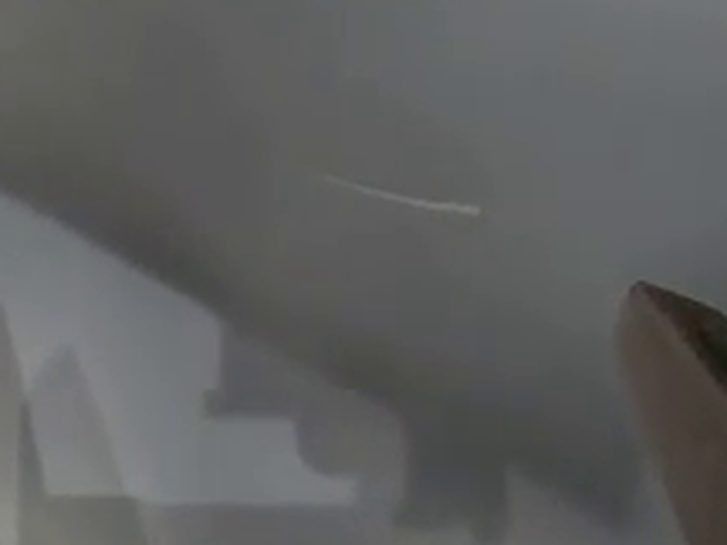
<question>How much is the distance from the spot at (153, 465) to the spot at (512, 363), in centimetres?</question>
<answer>roughly 7.6 centimetres</answer>
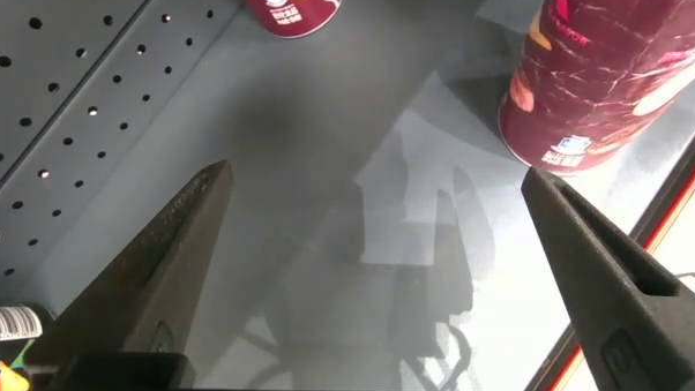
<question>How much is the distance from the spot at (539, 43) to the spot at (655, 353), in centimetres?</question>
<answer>roughly 10.5 centimetres</answer>
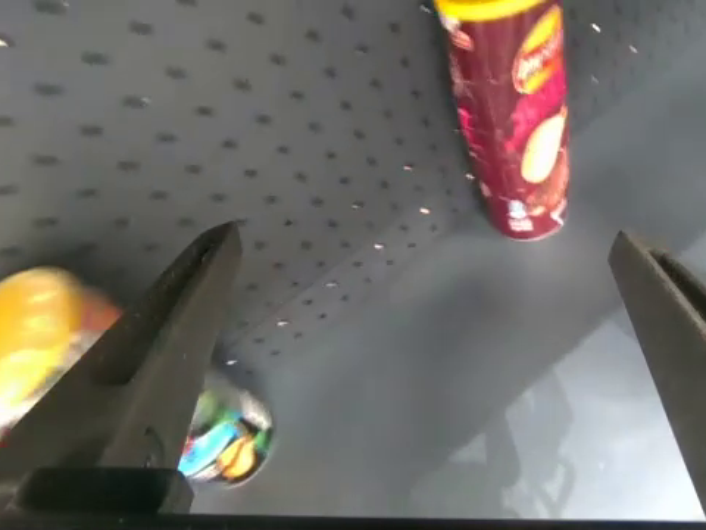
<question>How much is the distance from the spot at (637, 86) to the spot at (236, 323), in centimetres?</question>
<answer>roughly 42.4 centimetres</answer>
